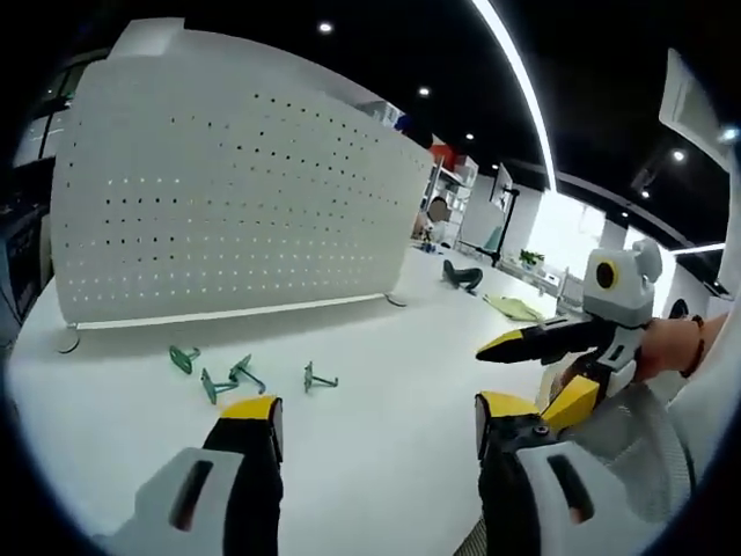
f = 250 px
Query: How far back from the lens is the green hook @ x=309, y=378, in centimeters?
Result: 26.9 centimeters
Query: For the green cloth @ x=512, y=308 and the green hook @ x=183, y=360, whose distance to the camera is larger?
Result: the green cloth
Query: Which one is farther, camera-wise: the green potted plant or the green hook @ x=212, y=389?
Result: the green potted plant
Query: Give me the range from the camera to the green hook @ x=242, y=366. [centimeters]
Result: 24.9 centimeters
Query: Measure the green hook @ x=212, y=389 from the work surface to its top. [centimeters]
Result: 1.7 centimeters
